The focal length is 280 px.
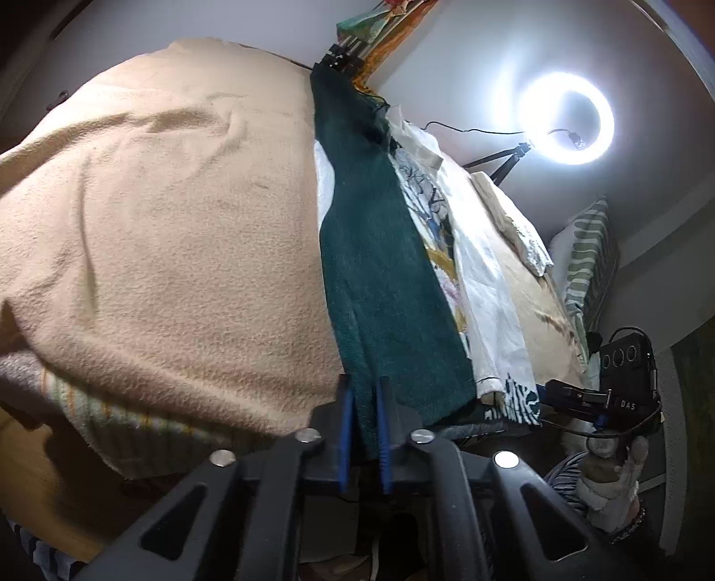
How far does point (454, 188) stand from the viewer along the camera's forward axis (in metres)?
0.41

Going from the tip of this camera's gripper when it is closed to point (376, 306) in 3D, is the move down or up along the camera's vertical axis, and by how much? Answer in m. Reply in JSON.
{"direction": "up", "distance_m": 0.036}

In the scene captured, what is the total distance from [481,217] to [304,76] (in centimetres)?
38.7

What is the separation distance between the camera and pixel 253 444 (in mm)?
95

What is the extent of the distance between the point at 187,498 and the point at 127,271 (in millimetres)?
94

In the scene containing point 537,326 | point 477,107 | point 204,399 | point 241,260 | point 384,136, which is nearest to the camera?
point 204,399

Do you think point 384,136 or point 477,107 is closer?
point 384,136

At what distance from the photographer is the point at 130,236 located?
92mm

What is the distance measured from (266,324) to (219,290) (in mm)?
27

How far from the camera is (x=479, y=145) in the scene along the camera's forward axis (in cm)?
59.5

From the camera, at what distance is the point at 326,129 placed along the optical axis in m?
0.23

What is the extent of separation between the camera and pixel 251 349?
4.35 inches

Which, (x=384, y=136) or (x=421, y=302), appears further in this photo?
(x=384, y=136)

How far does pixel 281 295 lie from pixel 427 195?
0.23 metres

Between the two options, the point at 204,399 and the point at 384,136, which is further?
the point at 384,136

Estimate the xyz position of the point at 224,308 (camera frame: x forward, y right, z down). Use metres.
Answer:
(0.111, -0.060, 0.000)

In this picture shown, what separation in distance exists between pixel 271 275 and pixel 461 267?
0.18 m

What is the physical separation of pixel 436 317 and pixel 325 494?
0.15 metres

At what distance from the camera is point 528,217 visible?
2.748 feet

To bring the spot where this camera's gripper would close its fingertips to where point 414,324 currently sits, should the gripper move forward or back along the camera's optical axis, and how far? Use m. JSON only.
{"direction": "forward", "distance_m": 0.044}

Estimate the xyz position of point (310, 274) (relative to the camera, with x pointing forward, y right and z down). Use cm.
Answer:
(14.9, -2.8, -1.9)

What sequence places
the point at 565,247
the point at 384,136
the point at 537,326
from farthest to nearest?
the point at 565,247 → the point at 537,326 → the point at 384,136

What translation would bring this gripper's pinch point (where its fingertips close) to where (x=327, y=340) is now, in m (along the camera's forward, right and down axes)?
(0.006, -0.016, -0.019)

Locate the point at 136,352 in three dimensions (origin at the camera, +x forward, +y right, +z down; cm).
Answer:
(7.6, -8.3, 1.6)

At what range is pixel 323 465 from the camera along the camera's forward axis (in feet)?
0.22

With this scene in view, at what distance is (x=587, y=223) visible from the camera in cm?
76.3

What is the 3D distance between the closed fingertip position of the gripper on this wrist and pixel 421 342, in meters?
0.06
